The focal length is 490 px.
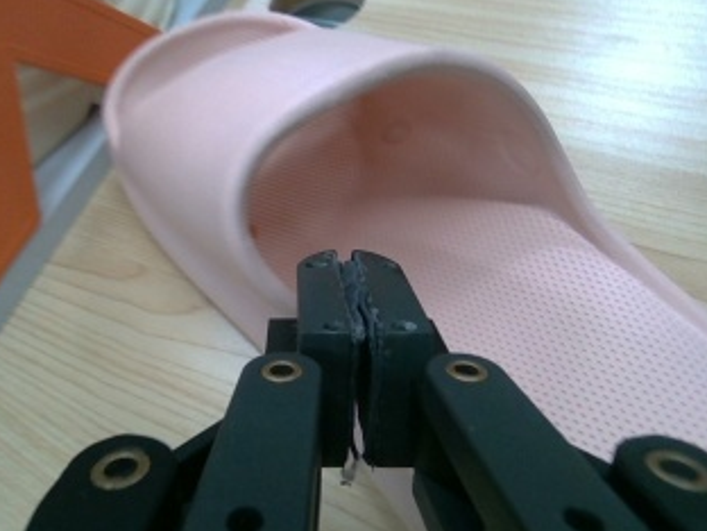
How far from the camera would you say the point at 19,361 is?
0.171 meters

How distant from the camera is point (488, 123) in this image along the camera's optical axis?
0.476ft

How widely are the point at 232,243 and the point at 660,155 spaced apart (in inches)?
6.43

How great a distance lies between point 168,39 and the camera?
0.592 feet

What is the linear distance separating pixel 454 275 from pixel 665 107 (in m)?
0.108

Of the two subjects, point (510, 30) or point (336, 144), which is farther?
point (510, 30)

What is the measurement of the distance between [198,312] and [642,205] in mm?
157

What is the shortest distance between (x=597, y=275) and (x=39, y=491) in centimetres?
18.4

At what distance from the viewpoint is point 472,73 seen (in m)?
0.101

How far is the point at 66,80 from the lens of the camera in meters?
0.192

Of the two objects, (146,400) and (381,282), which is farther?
(146,400)

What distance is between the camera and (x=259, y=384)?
68mm

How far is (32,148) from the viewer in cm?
19.6

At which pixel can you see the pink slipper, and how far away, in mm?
(506,243), 158 mm

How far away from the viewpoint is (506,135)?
5.64 inches

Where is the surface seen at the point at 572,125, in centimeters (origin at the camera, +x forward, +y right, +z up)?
(19.3, 8.1, 5.2)

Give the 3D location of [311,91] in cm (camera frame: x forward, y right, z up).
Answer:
(8.7, -0.8, 3.1)

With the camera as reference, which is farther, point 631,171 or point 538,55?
point 538,55
